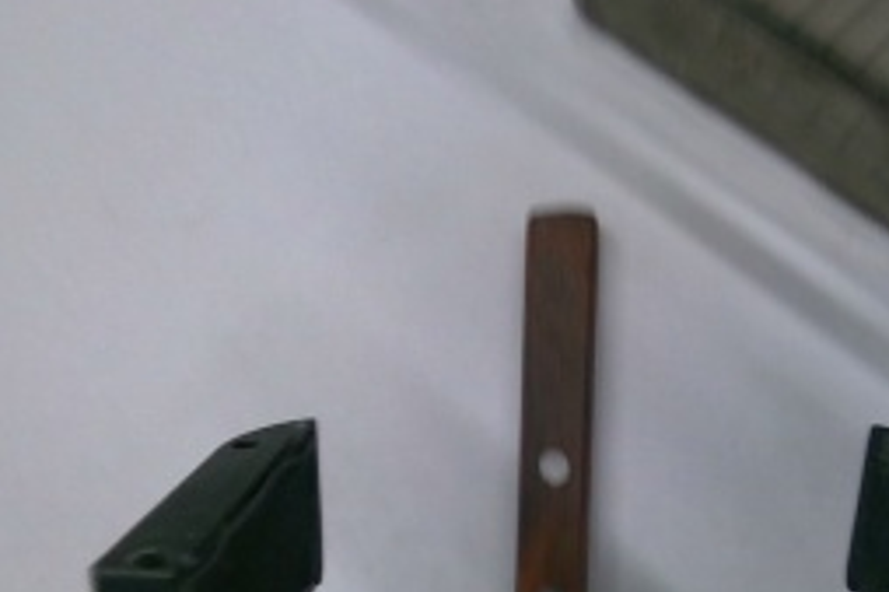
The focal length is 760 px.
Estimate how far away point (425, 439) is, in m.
0.163
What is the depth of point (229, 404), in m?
0.168
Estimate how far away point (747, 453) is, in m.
0.160
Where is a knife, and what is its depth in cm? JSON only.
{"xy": [558, 229], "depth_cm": 17.3}
